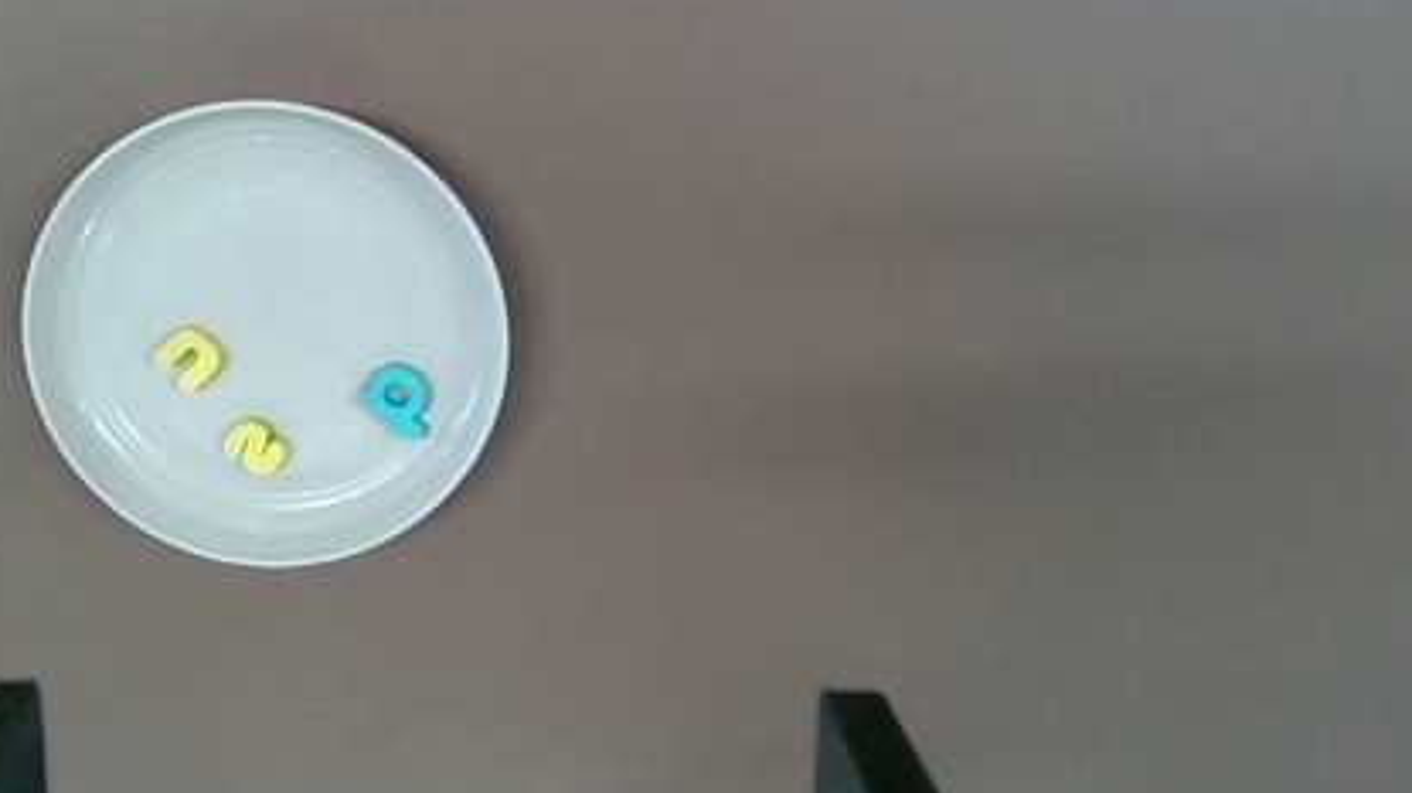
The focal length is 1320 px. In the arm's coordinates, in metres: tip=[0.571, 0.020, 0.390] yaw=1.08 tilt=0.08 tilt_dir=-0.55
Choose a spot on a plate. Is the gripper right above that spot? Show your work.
Plate: pixel (267, 338)
Where the gripper would land: (497, 200)
Error right in the image ≈ -0.099 m
Error up in the image ≈ -0.057 m
Image right, in the arm's axes = (cos(yaw), sin(yaw)) = (cos(1.08), sin(1.08)) = (0.471, 0.882)
Image up, in the arm's axes = (-sin(yaw), cos(yaw)) = (-0.882, 0.471)
Move = error right × image right + error up × image up = -0.099 × (0.471, 0.882) + (-0.057) × (-0.882, 0.471) = (0.004, -0.114) m
New position = tip + move = (0.571, 0.020) + (0.004, -0.114) = (0.575, -0.094) m
Distance to move = √(0.004² + (-0.114)²) = 0.114 m
Lined up (within 0.02 m)? 0.114 ≥ 0.02, so no
